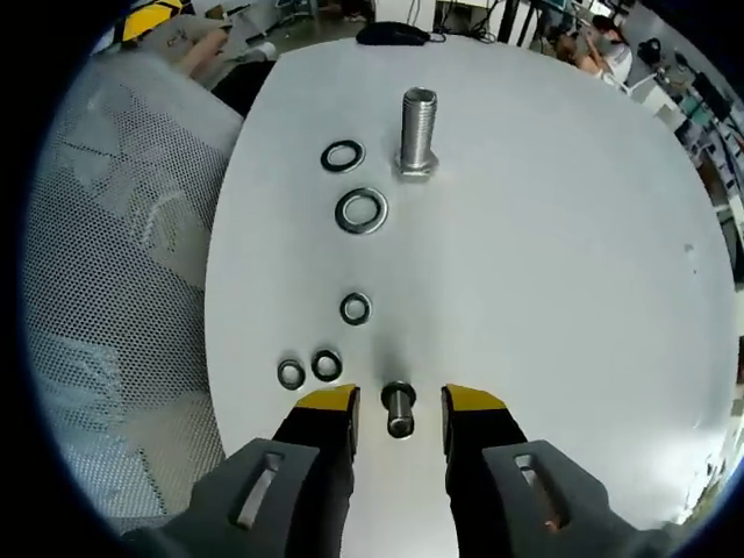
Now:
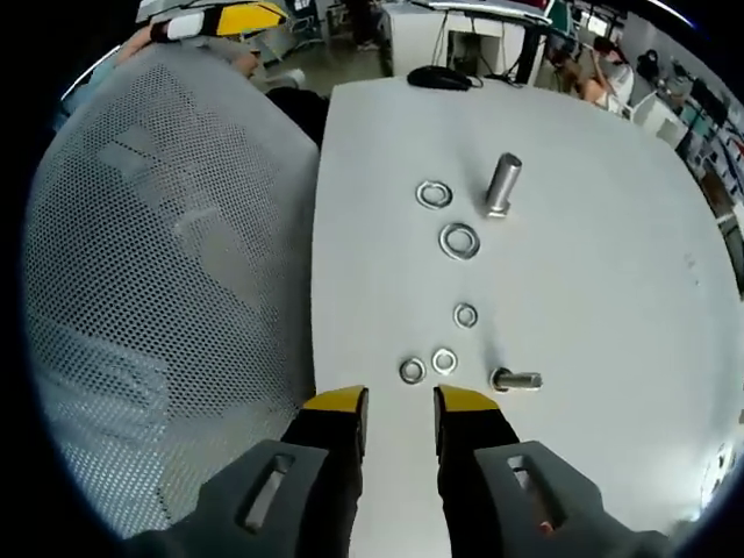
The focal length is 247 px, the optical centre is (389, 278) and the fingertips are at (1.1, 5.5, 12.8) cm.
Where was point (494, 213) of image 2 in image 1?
[412, 171]
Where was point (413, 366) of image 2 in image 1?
[290, 366]
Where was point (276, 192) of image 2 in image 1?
[192, 173]
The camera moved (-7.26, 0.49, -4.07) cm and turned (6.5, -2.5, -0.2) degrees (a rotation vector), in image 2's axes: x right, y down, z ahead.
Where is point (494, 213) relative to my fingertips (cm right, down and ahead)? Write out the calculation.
Same point in image 1: (412, 171)
Lens distortion: too large to triangulate
Depth by eye ≈ 20.6 cm
Right of the camera ≈ 9.6 cm
Down from the camera ≈ -6.0 cm
Offset = (right, down, depth) − fingertips = (9.6, -6.0, 20.6) − (1.1, 5.5, 12.8) = (8.5, -11.5, 7.8) cm
Between the fingers? no
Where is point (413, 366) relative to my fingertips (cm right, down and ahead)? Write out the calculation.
Same point in image 1: (290, 366)
Lens distortion: too large to triangulate
Depth by eye ≈ 17.4 cm
Right of the camera ≈ 1.8 cm
Down from the camera ≈ 6.5 cm
Offset = (right, down, depth) − fingertips = (1.8, 6.5, 17.4) − (1.1, 5.5, 12.8) = (0.7, 1.0, 4.6) cm
Between the fingers? no
